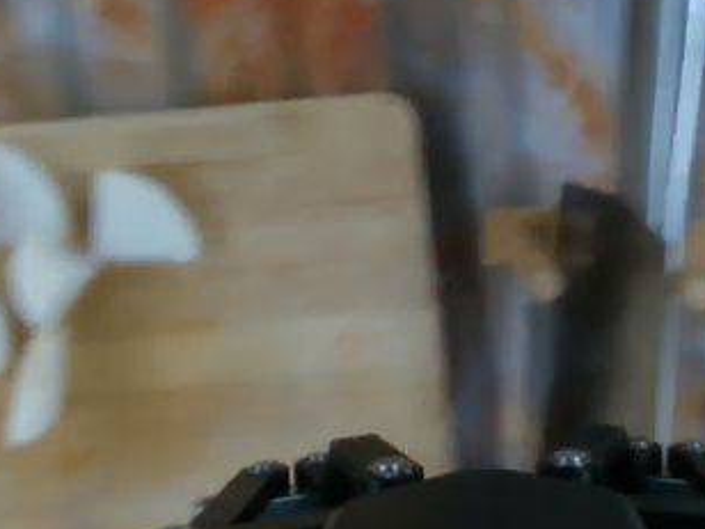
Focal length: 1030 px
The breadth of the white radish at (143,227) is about 3.3 cm.
